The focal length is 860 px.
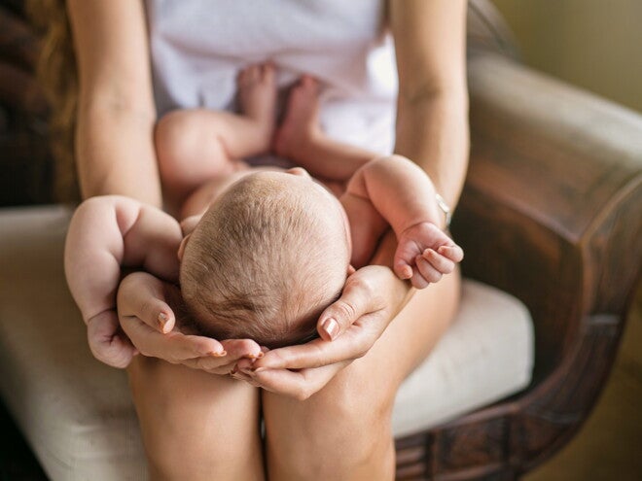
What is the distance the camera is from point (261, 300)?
76 cm

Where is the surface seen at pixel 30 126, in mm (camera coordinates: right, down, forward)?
(-671, -263, 1988)

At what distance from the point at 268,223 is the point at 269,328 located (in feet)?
0.31

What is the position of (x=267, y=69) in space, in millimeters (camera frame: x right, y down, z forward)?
(-78, -249, 1249)

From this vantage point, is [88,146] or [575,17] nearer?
[88,146]

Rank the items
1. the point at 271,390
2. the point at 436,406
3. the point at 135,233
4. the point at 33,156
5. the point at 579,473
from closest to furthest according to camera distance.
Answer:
the point at 271,390 → the point at 135,233 → the point at 436,406 → the point at 579,473 → the point at 33,156

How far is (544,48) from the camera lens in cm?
212

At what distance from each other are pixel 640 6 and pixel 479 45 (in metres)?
0.57

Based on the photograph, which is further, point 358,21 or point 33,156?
point 33,156

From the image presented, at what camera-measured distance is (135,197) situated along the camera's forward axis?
1.04 m

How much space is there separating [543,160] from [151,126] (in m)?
0.53

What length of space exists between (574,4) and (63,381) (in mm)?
1506

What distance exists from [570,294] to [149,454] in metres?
0.59

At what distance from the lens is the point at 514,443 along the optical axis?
120 centimetres

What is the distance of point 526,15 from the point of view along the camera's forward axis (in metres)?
2.15

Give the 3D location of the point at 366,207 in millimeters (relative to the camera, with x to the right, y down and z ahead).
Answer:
(50, -37, 953)

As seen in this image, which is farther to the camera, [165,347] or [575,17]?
[575,17]

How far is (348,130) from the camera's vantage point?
1269 mm

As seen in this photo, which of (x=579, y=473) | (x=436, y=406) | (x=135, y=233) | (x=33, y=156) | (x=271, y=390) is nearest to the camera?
(x=271, y=390)

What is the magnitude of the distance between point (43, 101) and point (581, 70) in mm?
1247

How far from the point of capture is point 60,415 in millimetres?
965

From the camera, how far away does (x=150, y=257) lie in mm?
912

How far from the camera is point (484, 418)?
3.83 feet
